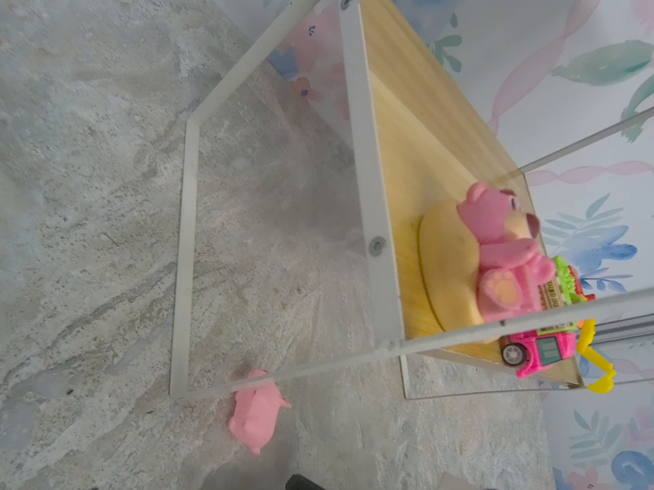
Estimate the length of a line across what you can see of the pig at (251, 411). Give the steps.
Physical size ≈ 3.4 cm
Endpoints: (234, 401), (275, 425)
Apparent size = √((275 − 234)² + (425 − 401)²) = 48 px
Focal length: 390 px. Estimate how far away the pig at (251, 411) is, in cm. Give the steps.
Depth = focal length × physical size / apparent size = 390 × 3.4 / 48 = 27.6 cm
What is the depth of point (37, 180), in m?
0.220
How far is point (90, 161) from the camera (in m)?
0.245
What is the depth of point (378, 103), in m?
0.174
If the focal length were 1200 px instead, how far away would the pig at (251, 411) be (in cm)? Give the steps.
Depth = focal length × physical size / apparent size = 1200 × 3.4 / 48 = 85.0 cm
